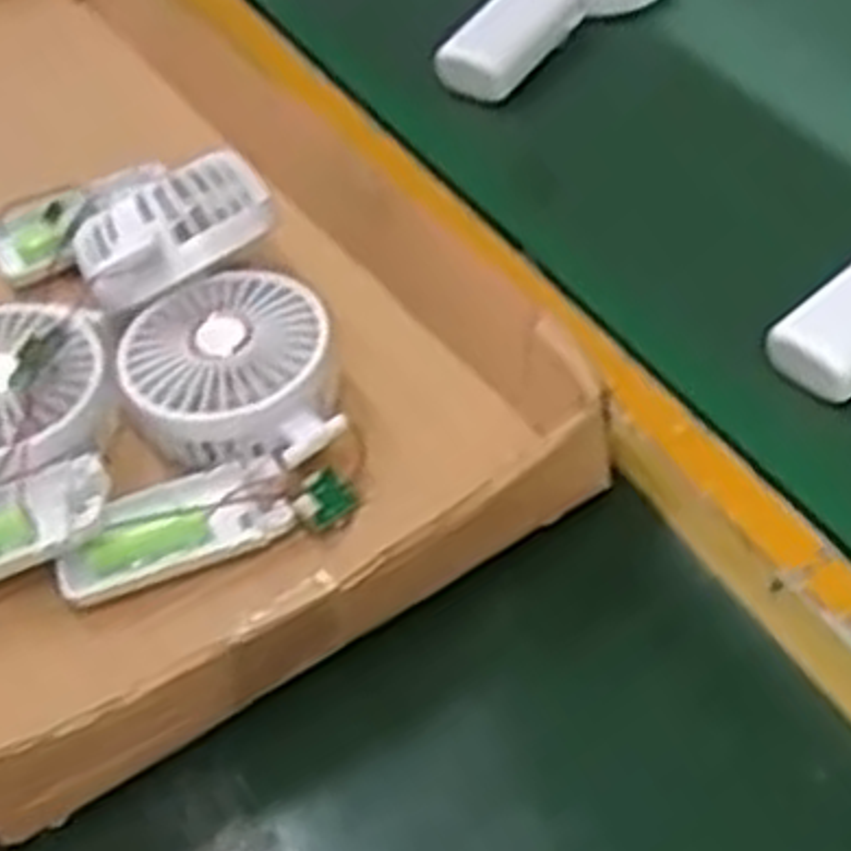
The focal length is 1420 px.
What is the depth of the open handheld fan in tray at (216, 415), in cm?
57.3
